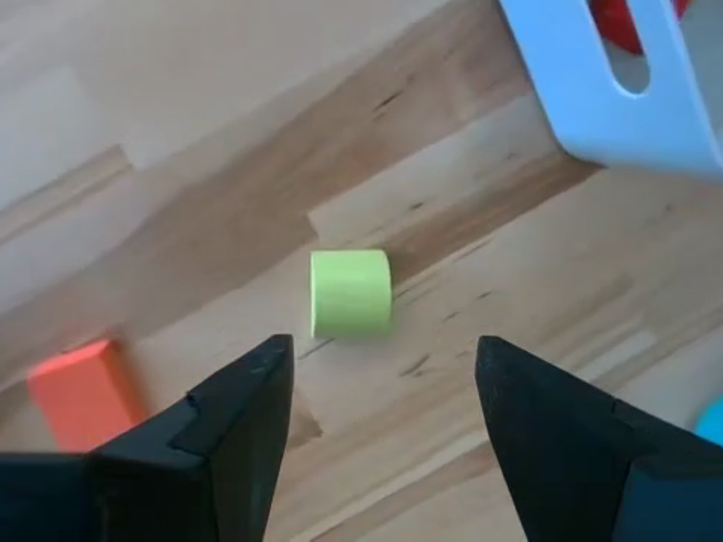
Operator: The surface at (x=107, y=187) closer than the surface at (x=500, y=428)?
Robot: No
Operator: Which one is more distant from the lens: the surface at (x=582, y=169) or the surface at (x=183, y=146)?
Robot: The surface at (x=582, y=169)
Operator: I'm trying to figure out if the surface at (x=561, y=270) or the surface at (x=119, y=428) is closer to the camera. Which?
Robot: The surface at (x=119, y=428)
